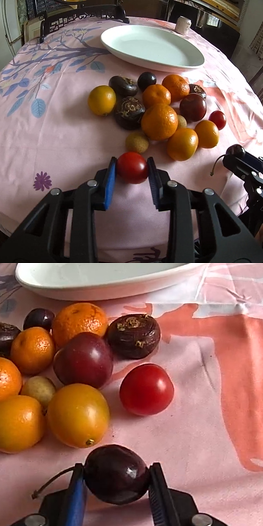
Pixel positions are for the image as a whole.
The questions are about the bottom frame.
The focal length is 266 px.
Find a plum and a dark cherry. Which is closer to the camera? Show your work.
Plum: pixel (82, 359), depth ≈ 16.3 cm
Dark cherry: pixel (117, 475), depth ≈ 10.3 cm
Comparison: 10.3 < 16.3
Answer: dark cherry
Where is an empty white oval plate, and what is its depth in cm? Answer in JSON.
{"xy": [166, 271], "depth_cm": 20.2}
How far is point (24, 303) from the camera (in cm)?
28.2
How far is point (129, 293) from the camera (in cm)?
22.1
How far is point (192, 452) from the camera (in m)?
0.144
